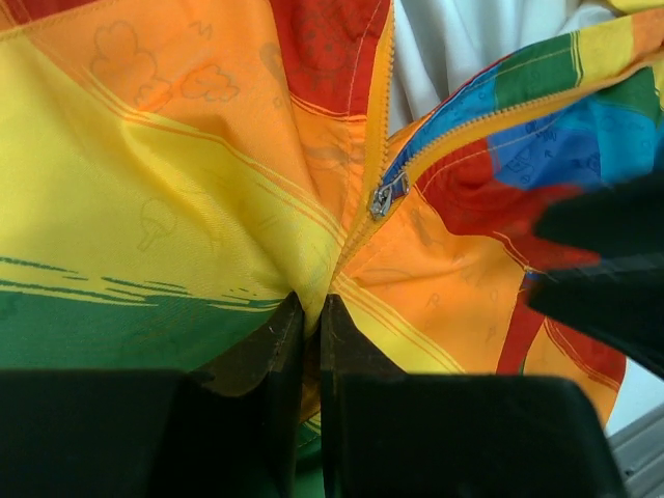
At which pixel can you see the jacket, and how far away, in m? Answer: (187,175), 0.129 metres
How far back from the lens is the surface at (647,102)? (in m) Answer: approximately 0.223 metres
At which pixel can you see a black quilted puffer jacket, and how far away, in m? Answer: no black quilted puffer jacket visible
